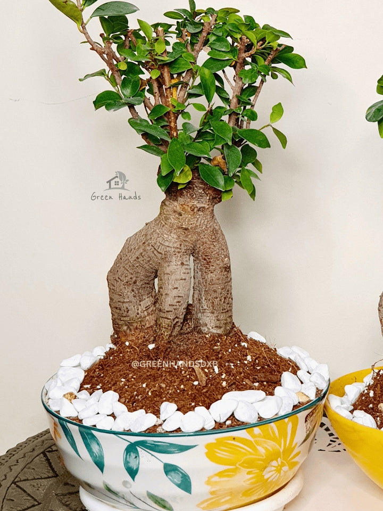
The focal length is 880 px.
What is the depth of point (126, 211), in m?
1.08
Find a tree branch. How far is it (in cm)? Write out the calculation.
Position in the image: (261, 81)
Opposite edges: (246, 126), (283, 44)
Span in pixels = sqrt((283 - 246)**2 + (126 - 44)**2) = 90 px
Physical span ~ 8.4 cm
Depth = focal length * physical span / span in pixels = 880 * 8.4 / 90 = 82.1 cm
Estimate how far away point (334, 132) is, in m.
0.99
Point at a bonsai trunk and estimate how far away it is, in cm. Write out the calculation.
Position in the image: (174, 268)
Opposite edges: (152, 326), (206, 183)
Span in pixels = sqrt((206 - 152)**2 + (326 - 183)**2) = 153 px
Physical span ~ 14.7 cm
Depth = focal length * physical span / span in pixels = 880 * 14.7 / 153 = 84.5 cm
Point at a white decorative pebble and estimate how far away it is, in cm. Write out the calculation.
Position in the image: (245, 395)
Opposite edges: (223, 395), (265, 395)
Span in pixels = 265 - 223 = 42 px
Physical span ~ 3.6 cm
Depth = focal length * physical span / span in pixels = 880 * 3.6 / 42 = 75.4 cm
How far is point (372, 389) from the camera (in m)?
0.83
